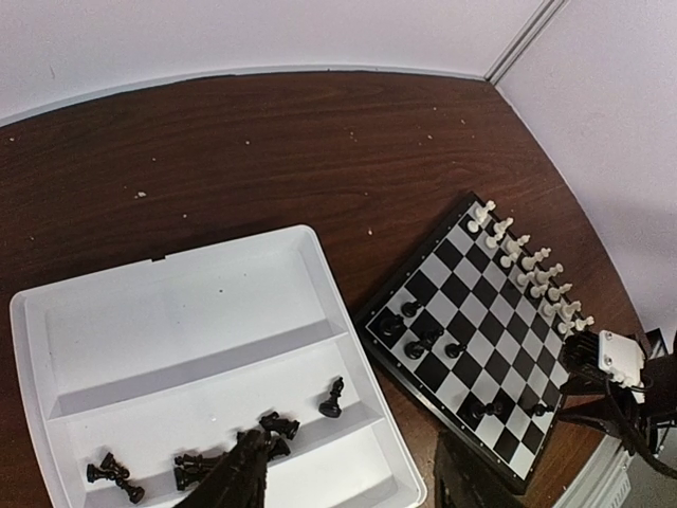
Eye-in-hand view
The camera sees the point at 611,397 at a depth of 25 centimeters.
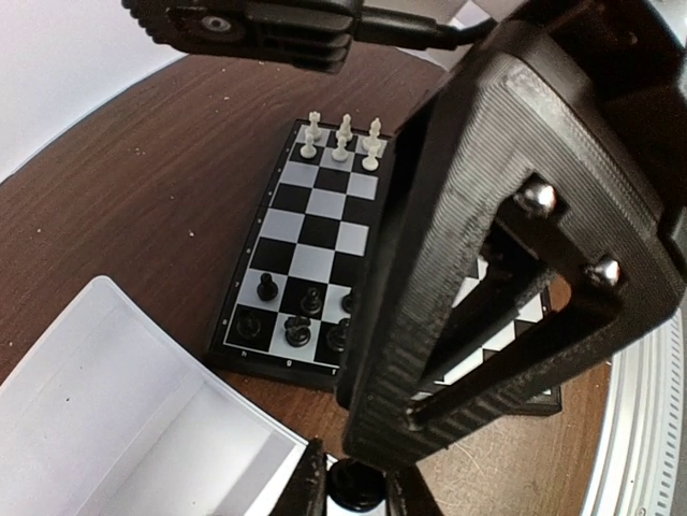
The camera sees the point at 360,132 at a depth of 38 centimeters.
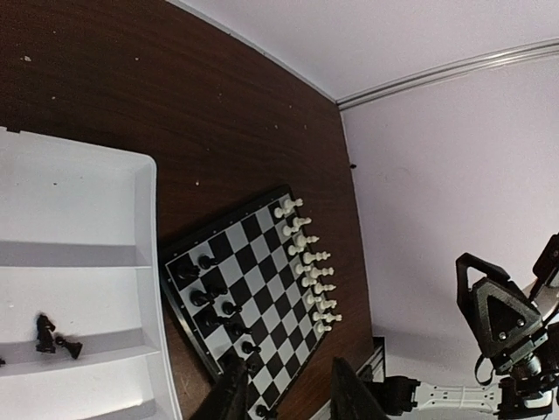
The camera sees the point at 320,386 at a depth of 50 centimeters.
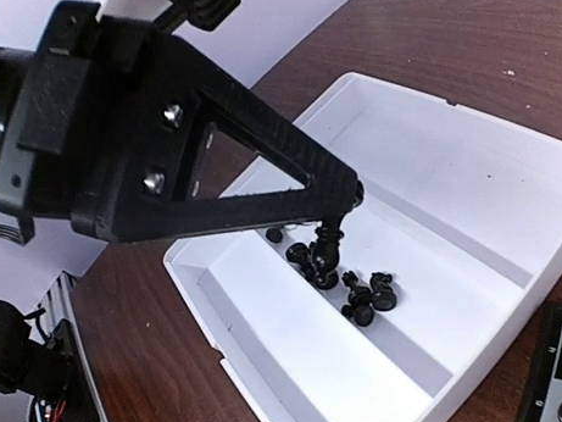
The camera sees the point at 31,83 at a depth of 10 centimeters.
